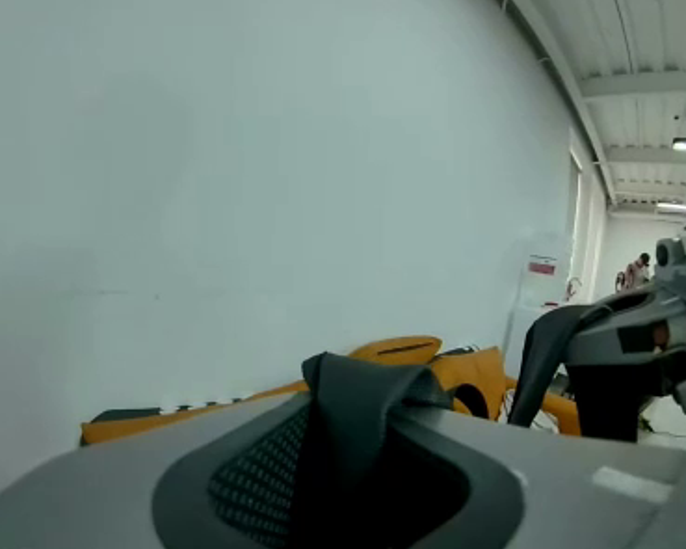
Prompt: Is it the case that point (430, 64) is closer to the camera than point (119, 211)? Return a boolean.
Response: false

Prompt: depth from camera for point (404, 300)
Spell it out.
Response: one thousand twenty-seven millimetres

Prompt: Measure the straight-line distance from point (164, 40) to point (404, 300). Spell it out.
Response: one thousand sixty millimetres

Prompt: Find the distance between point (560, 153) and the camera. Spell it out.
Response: two thousand fifty-nine millimetres

